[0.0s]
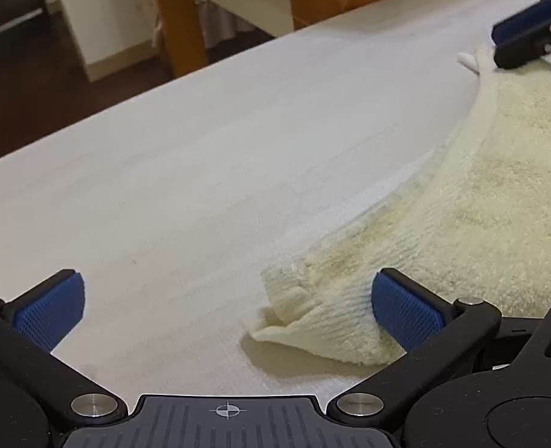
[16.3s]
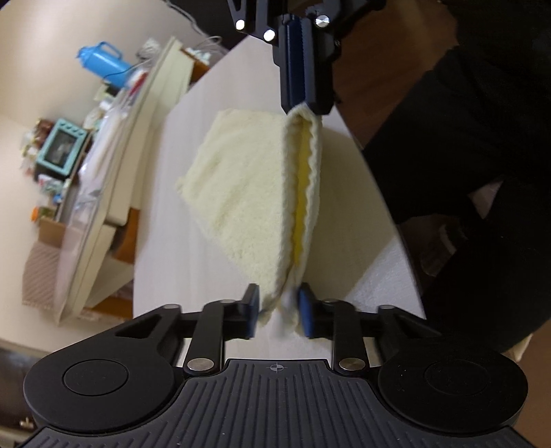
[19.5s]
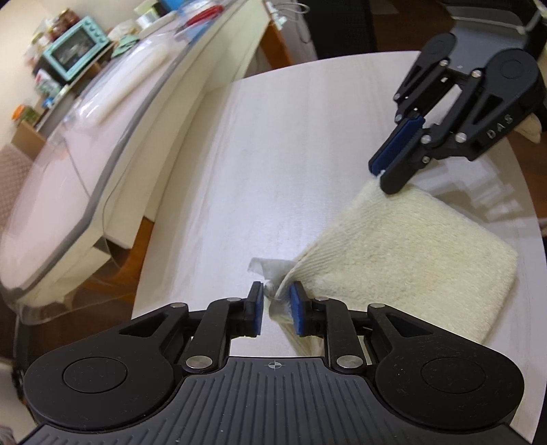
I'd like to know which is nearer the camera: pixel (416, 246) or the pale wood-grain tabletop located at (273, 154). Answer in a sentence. Between pixel (416, 246) and the pale wood-grain tabletop located at (273, 154), the one that comes first in depth is pixel (416, 246).
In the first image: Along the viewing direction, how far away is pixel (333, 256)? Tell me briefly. The distance between the lens and pixel (333, 256) is 172 millimeters.
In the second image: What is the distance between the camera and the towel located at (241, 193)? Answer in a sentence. The distance from the camera to the towel located at (241, 193) is 248 millimeters.
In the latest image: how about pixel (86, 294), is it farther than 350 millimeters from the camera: Nope
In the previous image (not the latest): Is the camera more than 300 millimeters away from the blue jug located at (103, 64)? Yep
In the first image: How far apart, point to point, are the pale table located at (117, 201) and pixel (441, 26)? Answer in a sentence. The segment joining the pale table located at (117, 201) and pixel (441, 26) has a length of 279 millimeters.
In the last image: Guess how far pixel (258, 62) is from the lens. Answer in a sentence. From where the picture was taken, pixel (258, 62) is about 844 millimeters away.
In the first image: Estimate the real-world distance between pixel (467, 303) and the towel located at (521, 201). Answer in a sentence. The distance of pixel (467, 303) from the towel located at (521, 201) is about 91 millimeters.
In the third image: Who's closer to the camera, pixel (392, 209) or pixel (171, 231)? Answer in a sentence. Comparing pixel (392, 209) with pixel (171, 231), the nearer to the camera is pixel (392, 209).
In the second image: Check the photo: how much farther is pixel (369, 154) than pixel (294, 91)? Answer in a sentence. Subtracting the depth of pixel (294, 91) from that of pixel (369, 154) gives 236 millimeters.
